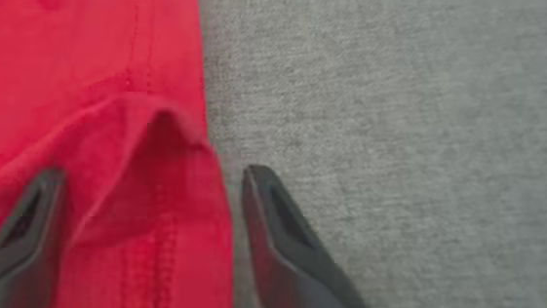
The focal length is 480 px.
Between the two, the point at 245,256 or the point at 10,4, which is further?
the point at 10,4

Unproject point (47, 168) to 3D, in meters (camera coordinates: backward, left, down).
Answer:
(-0.093, 0.046, 0.003)

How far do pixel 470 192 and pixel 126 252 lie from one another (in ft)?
0.241

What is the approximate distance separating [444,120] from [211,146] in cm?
5.3

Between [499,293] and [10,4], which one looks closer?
[499,293]

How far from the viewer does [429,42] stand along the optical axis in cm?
13.3

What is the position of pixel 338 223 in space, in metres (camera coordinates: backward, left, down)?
(-0.109, -0.013, 0.015)

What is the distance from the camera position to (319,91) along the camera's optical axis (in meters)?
0.124

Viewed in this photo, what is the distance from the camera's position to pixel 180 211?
10.6 centimetres

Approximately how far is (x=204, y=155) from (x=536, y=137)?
0.238ft

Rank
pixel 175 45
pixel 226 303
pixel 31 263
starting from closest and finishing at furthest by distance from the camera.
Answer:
pixel 31 263 → pixel 226 303 → pixel 175 45

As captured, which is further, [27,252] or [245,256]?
[245,256]

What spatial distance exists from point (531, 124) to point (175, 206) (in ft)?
0.266

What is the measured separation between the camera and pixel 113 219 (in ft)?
0.331

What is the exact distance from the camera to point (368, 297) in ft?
0.338

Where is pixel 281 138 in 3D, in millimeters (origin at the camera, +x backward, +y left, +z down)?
(-118, -2, -4)

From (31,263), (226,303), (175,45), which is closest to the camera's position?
(31,263)

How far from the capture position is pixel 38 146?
0.336ft

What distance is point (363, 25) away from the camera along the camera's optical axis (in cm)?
13.5

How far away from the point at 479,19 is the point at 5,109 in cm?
12.6

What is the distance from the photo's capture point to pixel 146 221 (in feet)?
0.339

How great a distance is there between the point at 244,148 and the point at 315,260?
3.9 centimetres

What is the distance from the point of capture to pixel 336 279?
0.267 feet
